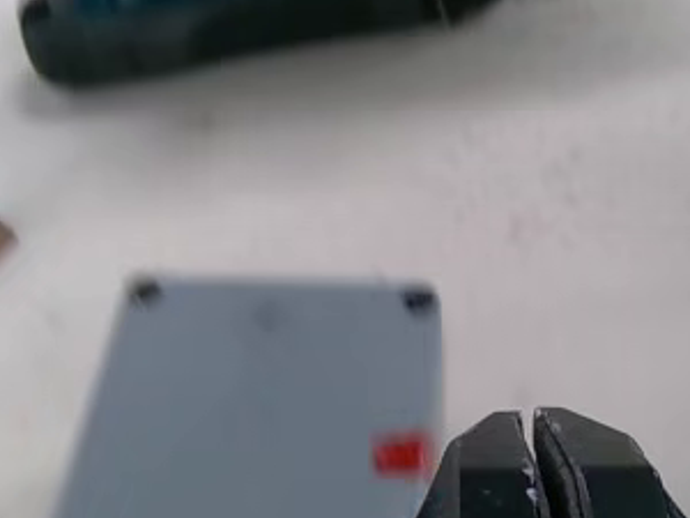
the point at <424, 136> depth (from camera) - 32 centimeters
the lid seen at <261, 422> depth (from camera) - 18 centimeters
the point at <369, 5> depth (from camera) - 33 centimeters
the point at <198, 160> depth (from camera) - 33 centimeters
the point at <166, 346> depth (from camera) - 20 centimeters
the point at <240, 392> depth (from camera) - 19 centimeters
